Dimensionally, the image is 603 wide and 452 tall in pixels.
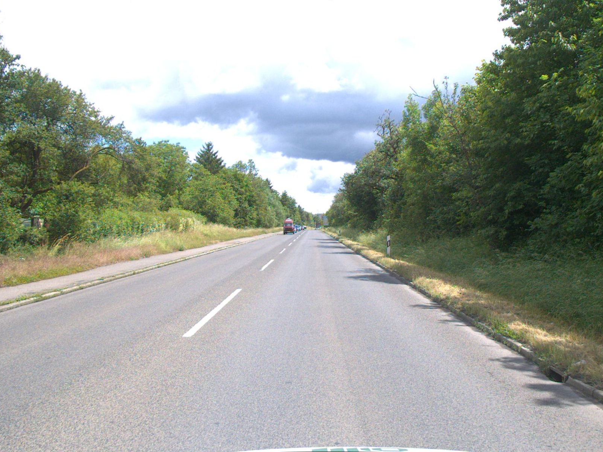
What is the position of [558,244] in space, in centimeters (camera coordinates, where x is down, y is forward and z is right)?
(49, 1647, 708)

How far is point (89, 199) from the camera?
969 inches

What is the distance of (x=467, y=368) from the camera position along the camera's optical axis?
6.59 m

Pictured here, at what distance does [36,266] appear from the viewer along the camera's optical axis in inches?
724

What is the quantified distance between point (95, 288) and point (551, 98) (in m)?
13.2

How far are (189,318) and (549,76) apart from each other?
12.3 meters

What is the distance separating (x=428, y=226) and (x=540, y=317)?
25186mm

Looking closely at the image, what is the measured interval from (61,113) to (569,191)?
22129 mm

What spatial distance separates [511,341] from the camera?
795cm

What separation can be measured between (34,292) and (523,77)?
15.0 meters

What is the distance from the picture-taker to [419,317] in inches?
402

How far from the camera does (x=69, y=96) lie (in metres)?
29.1

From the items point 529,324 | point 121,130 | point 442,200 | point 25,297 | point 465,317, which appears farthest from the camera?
point 442,200

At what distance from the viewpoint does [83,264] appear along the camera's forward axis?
70.9 ft

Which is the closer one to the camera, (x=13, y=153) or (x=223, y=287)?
(x=223, y=287)

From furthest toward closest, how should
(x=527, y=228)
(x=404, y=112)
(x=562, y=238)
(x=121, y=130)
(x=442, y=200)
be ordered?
(x=404, y=112) → (x=442, y=200) → (x=121, y=130) → (x=527, y=228) → (x=562, y=238)

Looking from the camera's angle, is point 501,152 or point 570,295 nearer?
point 570,295

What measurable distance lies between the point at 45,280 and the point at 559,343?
49.7ft

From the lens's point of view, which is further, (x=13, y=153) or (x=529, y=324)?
(x=13, y=153)

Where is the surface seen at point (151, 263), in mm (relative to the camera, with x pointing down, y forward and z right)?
(1526, 26179, -6353)

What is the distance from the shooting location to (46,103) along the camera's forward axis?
1088 inches

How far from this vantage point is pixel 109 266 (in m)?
24.1

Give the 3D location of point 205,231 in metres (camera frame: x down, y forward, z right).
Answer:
(0.62, 68.88, -10.75)
